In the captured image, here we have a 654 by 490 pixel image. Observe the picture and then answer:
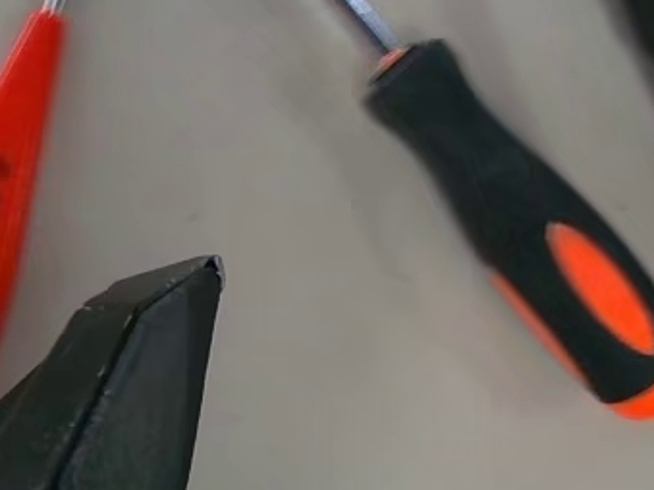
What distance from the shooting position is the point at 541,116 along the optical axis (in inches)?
5.61

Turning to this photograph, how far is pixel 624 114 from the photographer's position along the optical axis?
0.145 m

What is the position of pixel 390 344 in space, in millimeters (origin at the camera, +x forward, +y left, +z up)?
(140, -12, -18)

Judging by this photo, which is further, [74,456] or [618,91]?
[618,91]

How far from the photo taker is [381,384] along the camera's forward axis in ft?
0.461

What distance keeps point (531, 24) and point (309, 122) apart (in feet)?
0.151

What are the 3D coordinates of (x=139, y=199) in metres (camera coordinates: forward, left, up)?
(0.131, 0.031, 0.007)

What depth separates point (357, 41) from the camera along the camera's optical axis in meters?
0.138

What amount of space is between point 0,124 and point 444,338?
0.272 feet

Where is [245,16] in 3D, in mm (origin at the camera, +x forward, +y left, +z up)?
(134, 14, 39)

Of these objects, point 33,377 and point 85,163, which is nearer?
point 33,377

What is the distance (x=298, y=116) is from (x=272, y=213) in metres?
0.018

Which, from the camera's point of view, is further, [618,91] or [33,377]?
[618,91]

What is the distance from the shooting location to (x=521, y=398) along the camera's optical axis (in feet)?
0.474

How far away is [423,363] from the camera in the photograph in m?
0.142

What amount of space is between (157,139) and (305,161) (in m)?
0.025

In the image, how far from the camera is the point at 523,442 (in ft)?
0.475

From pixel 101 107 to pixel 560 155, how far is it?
3.26 inches

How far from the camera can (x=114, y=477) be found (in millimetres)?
71

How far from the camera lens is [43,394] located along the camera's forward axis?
7.0cm
